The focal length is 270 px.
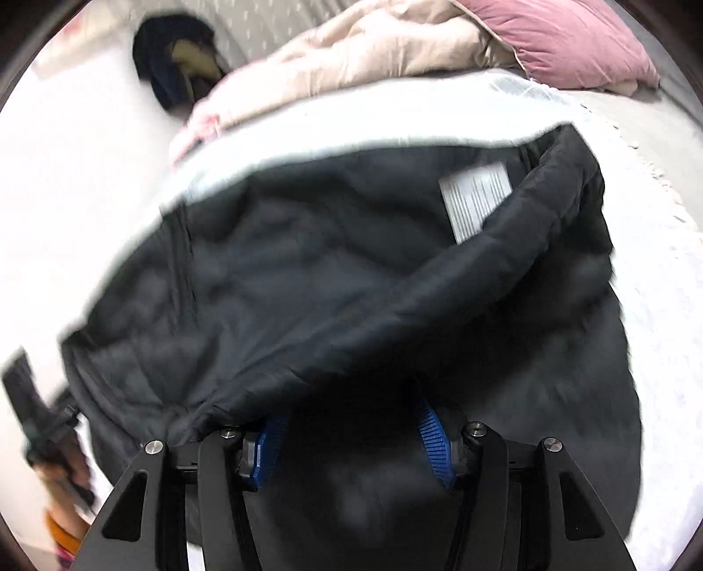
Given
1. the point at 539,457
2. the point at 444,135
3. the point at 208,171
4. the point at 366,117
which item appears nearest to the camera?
the point at 539,457

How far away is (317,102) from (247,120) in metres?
0.282

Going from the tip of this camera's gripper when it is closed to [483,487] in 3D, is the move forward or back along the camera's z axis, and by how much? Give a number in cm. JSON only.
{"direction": "back", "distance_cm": 7.8}

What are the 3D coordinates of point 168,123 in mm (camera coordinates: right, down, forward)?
(-1179, -1165, 1134)

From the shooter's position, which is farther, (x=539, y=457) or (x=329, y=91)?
(x=329, y=91)

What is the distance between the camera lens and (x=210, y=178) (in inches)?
20.30

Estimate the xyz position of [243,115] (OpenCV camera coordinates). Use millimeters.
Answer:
(-339, -592, 643)

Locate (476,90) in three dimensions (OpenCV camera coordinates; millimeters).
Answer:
(253, -433, 372)

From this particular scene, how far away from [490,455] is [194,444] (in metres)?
0.092

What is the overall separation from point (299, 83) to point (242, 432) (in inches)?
31.70

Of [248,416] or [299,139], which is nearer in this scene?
[248,416]

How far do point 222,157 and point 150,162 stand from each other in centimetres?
112.1

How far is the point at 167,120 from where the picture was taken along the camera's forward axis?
1.118 metres

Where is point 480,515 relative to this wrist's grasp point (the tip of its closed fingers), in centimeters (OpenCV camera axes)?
(2.9, 1.2, -8.7)

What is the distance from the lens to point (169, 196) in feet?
1.842

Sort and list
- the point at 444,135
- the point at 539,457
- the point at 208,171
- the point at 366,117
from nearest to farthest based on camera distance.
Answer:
1. the point at 539,457
2. the point at 444,135
3. the point at 366,117
4. the point at 208,171

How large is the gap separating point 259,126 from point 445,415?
29.32 inches

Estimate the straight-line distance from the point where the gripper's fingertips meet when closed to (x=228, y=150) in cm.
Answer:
68.1

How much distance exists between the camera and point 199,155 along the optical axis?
0.657m

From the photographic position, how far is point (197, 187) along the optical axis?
509mm

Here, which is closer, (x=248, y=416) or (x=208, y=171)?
(x=248, y=416)

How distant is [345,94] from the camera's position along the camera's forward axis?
0.515m

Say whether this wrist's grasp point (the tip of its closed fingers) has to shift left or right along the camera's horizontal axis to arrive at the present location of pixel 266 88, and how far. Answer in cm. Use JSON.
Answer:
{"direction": "left", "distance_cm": 25.3}

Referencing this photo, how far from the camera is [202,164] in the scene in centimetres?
58.6

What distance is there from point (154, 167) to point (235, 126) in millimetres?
941

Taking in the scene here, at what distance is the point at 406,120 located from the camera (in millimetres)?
369

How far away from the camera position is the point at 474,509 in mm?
45
